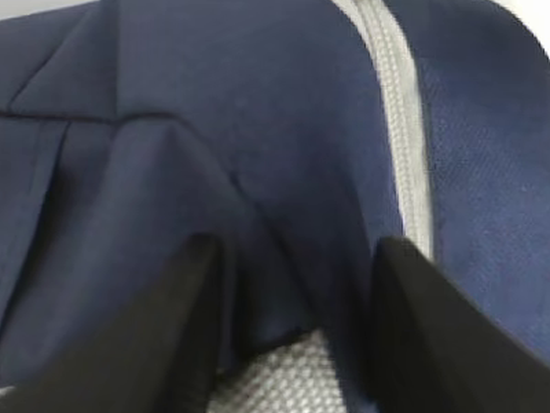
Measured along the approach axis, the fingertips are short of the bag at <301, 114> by 15 mm.
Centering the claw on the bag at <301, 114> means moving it 1 mm left and 38 mm up.
